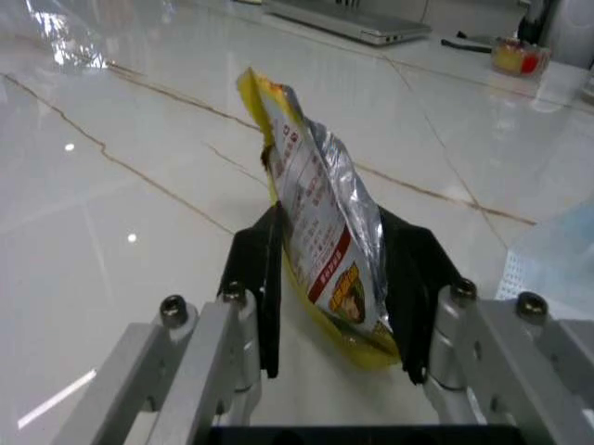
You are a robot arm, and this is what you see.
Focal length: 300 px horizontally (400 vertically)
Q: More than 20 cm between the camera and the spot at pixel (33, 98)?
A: yes
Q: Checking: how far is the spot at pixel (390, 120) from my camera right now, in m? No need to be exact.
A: 0.28 m
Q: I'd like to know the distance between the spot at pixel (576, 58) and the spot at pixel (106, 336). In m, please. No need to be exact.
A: 0.80 m
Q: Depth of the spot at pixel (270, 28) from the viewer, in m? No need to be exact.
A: 0.53 m
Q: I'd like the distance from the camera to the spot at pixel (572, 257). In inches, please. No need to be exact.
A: 6 in
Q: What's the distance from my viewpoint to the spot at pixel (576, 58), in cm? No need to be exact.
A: 57 cm
